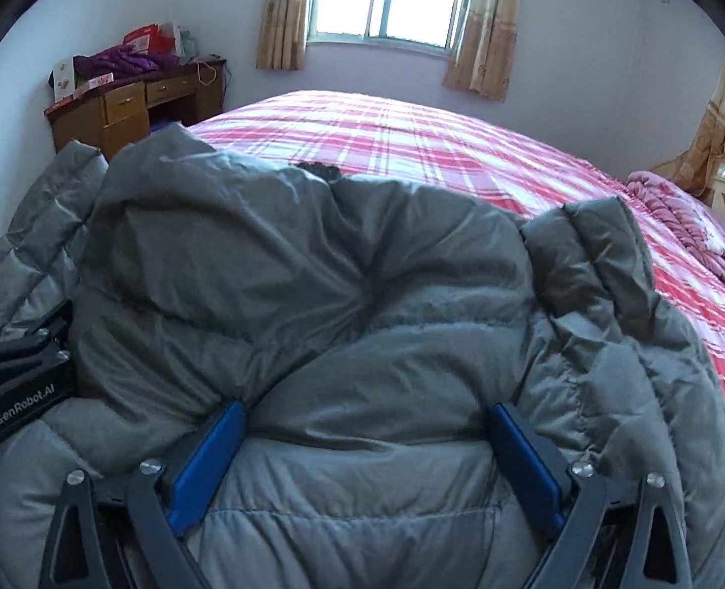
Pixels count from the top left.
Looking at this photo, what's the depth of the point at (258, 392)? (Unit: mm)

I'd estimate 101 millimeters.

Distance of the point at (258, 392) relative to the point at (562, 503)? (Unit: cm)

Looks like 10.3 centimeters.

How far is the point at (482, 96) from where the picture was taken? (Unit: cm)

It's about 152.0 centimeters away.

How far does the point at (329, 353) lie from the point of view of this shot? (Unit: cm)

It's 10.6 centimeters away.

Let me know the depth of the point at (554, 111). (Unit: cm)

Looks like 142.7 centimeters.

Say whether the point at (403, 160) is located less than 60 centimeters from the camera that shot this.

Yep

